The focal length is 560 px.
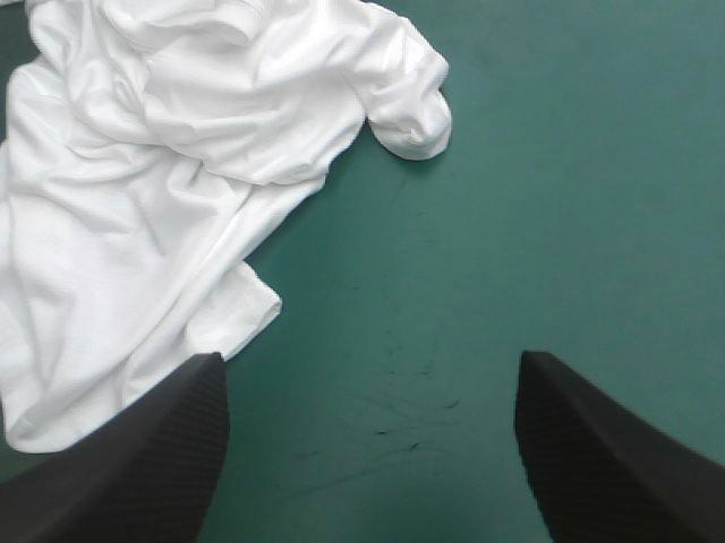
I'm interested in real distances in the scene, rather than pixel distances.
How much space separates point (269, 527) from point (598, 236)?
263 millimetres

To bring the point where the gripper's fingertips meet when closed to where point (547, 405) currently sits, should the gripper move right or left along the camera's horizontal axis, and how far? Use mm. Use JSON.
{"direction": "right", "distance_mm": 33}

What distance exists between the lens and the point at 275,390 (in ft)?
1.106

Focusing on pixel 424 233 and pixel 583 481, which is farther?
pixel 424 233

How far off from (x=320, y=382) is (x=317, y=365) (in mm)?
10

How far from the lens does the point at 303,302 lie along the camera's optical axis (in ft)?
1.181

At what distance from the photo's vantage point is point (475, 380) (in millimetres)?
329

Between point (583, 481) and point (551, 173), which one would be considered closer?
point (583, 481)

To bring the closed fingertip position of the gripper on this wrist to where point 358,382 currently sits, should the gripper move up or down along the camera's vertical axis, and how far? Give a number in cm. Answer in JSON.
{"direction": "down", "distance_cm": 5.0}

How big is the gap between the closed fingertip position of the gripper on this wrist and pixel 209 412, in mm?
34

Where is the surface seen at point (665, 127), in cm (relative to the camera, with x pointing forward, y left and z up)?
(39.2, -21.1, 8.2)

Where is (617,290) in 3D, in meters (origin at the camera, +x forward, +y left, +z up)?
(0.345, -0.157, -0.028)

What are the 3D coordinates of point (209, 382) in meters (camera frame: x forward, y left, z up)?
(0.108, 0.029, -0.027)

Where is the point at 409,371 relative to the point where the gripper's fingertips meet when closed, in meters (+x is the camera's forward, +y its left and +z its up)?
(0.212, -0.027, -0.044)

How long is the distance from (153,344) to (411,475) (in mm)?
170

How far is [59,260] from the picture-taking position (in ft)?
1.200

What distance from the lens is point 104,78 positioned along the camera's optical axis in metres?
0.421

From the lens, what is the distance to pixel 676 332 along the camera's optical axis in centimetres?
33.1

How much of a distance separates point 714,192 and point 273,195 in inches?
11.41

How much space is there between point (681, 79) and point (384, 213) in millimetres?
238

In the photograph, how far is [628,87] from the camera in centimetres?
40.9

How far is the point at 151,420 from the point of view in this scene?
90mm

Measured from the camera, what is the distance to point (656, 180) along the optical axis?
37.5cm

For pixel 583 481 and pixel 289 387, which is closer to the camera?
pixel 583 481

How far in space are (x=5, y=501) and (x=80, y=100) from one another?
40.3 centimetres
